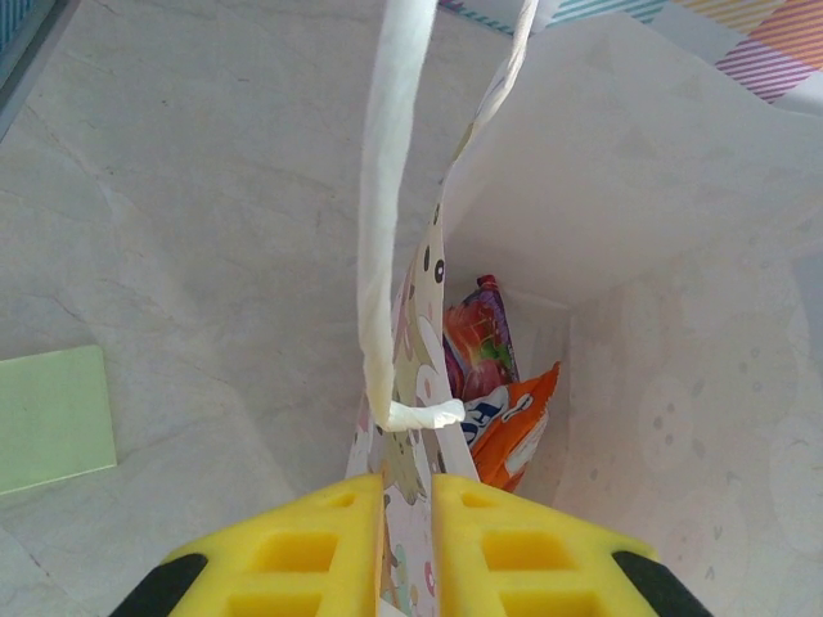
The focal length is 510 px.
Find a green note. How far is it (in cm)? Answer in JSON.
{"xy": [55, 417], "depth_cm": 30.5}
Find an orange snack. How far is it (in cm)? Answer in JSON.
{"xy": [504, 424], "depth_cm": 27.8}
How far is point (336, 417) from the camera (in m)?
0.36
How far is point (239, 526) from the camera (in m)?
0.07
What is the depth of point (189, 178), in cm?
37.6
